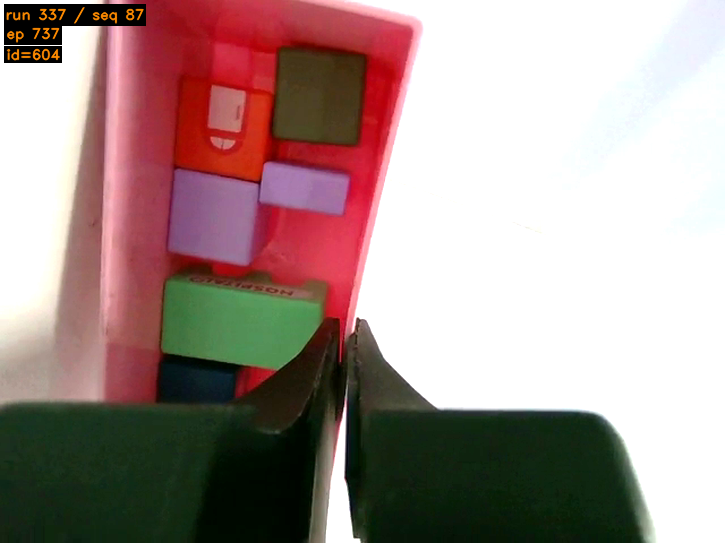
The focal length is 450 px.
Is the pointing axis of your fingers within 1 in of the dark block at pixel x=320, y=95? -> No
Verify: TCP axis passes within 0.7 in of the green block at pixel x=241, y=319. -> No
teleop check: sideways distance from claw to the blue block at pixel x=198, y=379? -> Left 2.2 in
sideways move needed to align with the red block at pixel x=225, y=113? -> Left 1.5 in
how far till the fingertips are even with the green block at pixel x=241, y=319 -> 0.3 in
